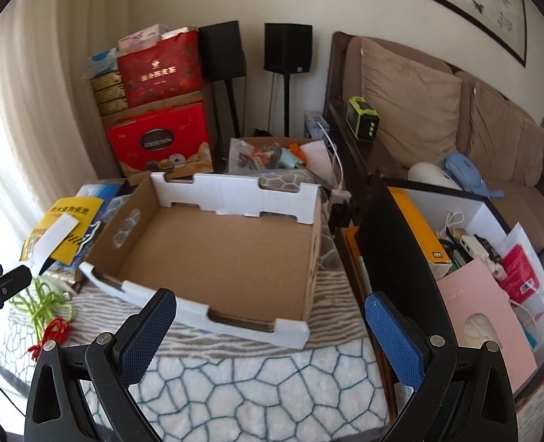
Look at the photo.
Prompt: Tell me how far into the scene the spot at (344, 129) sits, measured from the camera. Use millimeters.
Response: 643 mm.

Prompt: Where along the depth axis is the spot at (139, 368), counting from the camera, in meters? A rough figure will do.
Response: 0.06 m.

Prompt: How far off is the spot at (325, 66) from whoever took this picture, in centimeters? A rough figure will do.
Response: 88 cm.

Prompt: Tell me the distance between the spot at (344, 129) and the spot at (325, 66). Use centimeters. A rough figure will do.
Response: 50 cm.

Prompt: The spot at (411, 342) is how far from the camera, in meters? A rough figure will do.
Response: 0.06 m.

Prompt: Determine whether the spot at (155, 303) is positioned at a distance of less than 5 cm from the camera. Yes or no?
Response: No.

